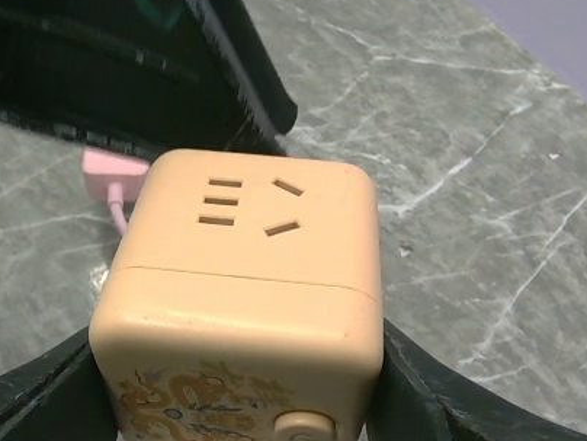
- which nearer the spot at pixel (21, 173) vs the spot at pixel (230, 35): spot at pixel (230, 35)
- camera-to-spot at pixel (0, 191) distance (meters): 0.43
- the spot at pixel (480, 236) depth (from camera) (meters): 0.48
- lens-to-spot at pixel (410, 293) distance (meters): 0.44
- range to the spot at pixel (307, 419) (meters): 0.11
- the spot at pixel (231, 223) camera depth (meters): 0.12
